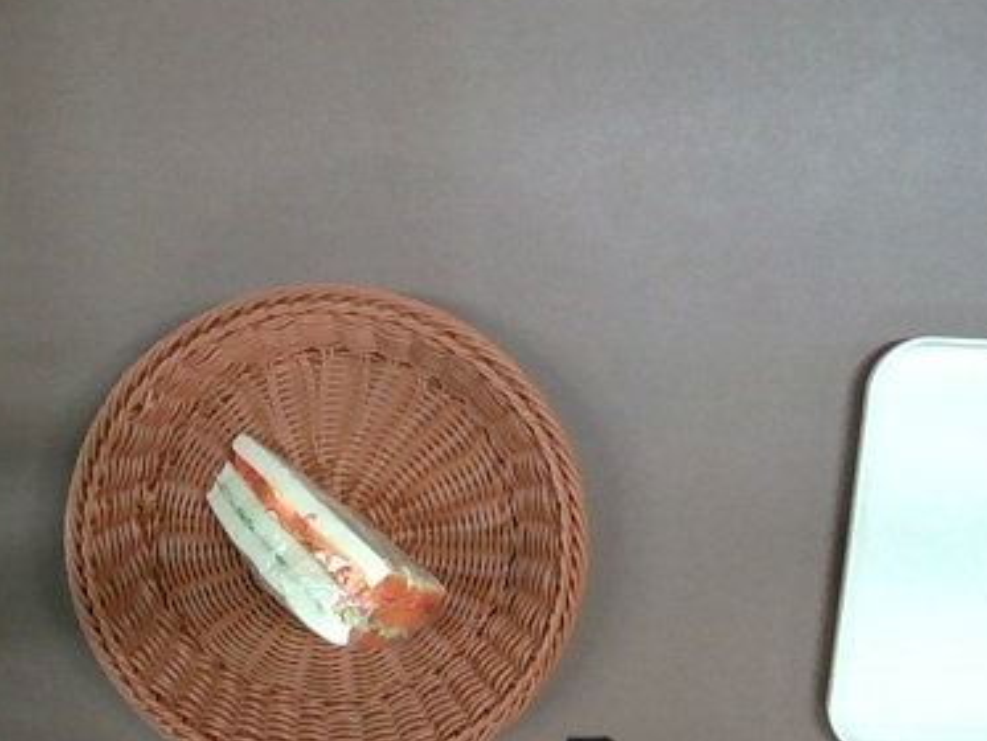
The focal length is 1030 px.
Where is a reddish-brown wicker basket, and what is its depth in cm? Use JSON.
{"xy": [400, 411], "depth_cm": 60.2}
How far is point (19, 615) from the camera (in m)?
0.640
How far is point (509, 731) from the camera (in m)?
0.651
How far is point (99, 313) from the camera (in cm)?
60.9
